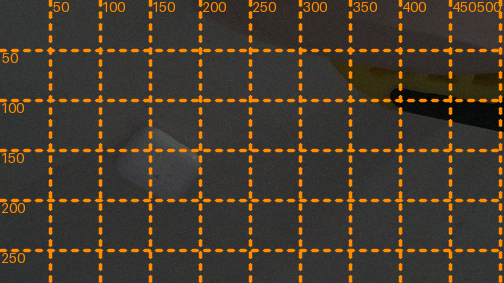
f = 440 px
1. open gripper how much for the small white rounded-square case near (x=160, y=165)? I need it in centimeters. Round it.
6 centimetres
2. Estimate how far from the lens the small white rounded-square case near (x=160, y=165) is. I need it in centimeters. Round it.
32 centimetres
